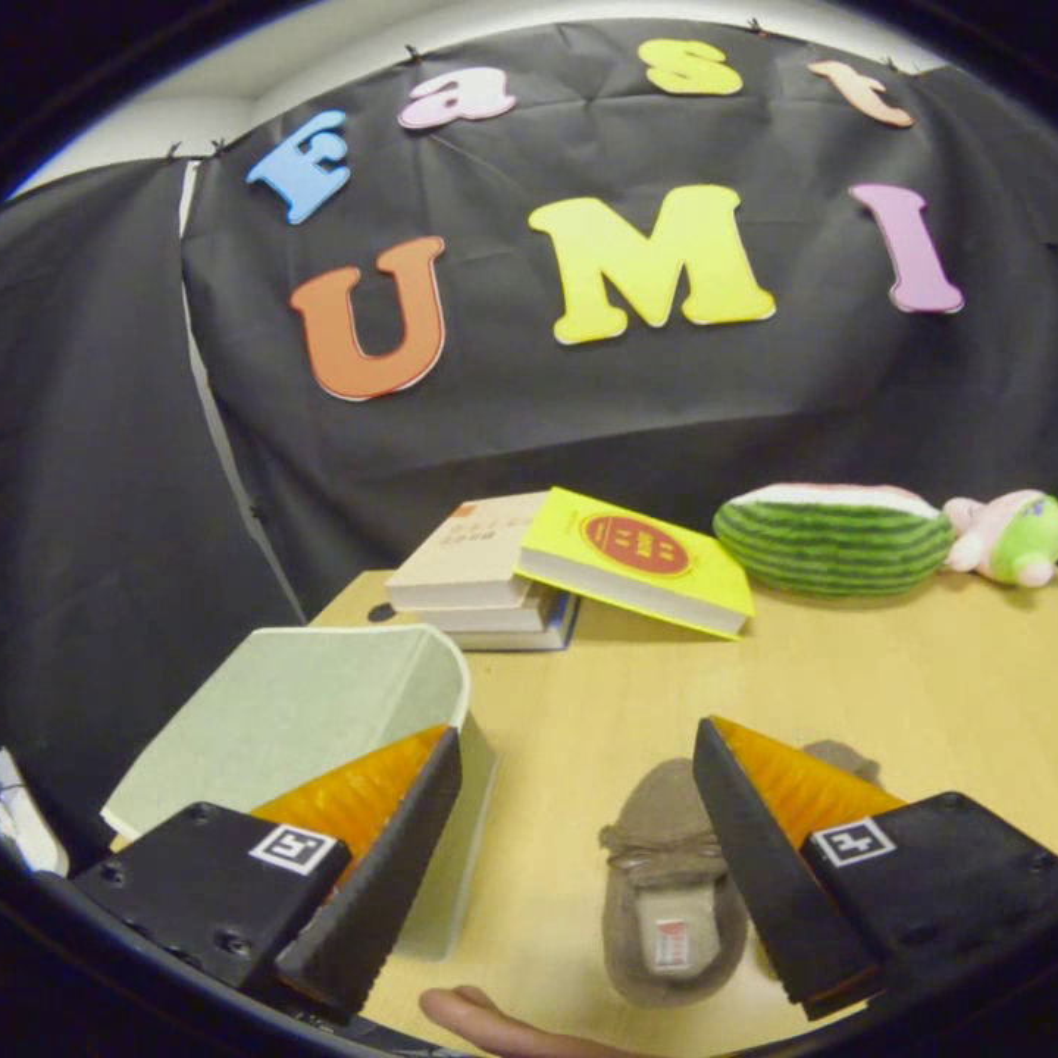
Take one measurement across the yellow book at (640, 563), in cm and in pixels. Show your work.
Physical span ≈ 27.7 cm
Endpoints: (528, 528), (752, 599)
Apparent span = √((752 - 528)² + (599 - 528)²) = 235 px
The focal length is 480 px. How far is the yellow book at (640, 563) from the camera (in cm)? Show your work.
Distance from the camera = focal length · physical span / apparent span = 480 · 27.7 / 235 = 56.6 cm
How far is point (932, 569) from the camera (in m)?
0.482
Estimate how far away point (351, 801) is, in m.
0.094
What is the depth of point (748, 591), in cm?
55.1
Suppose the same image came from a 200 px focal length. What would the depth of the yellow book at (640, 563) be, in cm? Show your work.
Distance from the camera = focal length · physical span / apparent span = 200 · 27.7 / 235 = 23.6 cm
